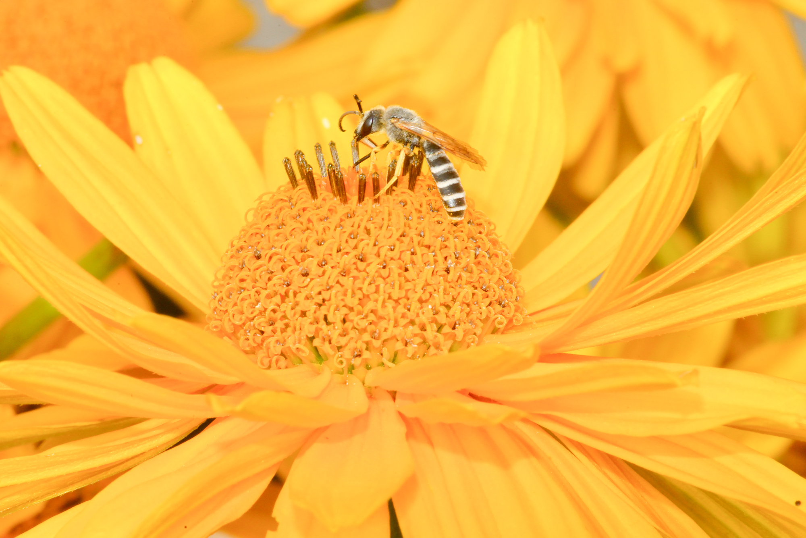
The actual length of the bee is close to 1 cm.
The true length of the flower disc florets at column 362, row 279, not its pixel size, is 2 cm.
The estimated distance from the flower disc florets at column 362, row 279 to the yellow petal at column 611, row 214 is 2 cm.
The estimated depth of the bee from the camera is 8 cm.
